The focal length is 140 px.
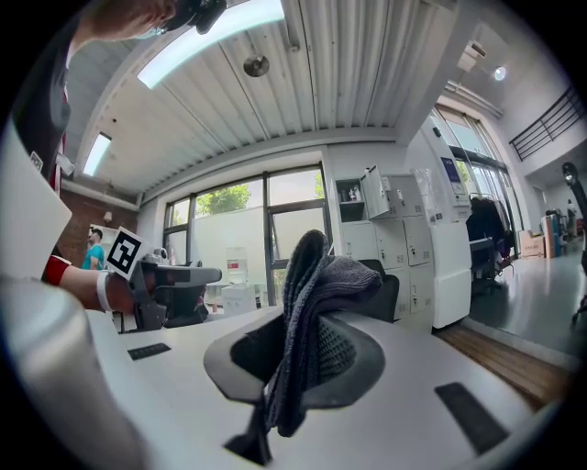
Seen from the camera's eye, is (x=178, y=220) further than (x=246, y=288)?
Yes

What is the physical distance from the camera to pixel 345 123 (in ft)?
5.478

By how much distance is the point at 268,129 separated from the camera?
5.740 ft

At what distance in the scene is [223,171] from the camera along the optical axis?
2.108 m

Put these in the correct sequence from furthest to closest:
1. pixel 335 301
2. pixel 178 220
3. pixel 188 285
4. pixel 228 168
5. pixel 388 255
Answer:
pixel 178 220 → pixel 228 168 → pixel 388 255 → pixel 188 285 → pixel 335 301

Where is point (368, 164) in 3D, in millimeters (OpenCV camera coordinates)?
(1028, -1051, 1735)

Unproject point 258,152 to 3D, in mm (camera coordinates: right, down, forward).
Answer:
(-592, -1326, 1931)

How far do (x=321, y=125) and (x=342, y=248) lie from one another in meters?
1.842

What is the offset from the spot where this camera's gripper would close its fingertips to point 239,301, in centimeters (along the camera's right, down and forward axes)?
(-63.6, 66.8, 134.0)

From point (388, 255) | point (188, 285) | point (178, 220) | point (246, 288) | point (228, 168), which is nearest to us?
point (188, 285)

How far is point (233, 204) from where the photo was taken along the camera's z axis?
2354mm

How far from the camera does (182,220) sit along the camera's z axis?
8.388 ft

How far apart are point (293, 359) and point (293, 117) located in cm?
229.4

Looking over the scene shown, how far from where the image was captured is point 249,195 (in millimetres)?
2317

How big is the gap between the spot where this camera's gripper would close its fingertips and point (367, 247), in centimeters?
123.8

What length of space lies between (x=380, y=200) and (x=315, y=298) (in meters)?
1.221

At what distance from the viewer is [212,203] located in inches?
96.37

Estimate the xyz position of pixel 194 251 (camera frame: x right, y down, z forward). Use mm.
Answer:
(-1985, 270, 2377)

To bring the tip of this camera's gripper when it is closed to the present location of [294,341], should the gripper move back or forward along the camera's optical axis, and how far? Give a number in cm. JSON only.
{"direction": "back", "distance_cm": 2.5}

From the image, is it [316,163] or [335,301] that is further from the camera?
[316,163]

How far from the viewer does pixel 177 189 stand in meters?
2.292

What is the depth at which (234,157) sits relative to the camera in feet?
6.497

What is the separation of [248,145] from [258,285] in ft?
7.408

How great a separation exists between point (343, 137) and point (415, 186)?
1238mm

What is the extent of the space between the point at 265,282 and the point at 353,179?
5.971 ft

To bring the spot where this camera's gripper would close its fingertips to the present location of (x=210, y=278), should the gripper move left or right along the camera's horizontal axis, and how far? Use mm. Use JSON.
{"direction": "left", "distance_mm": 138}

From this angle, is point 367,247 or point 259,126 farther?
point 259,126
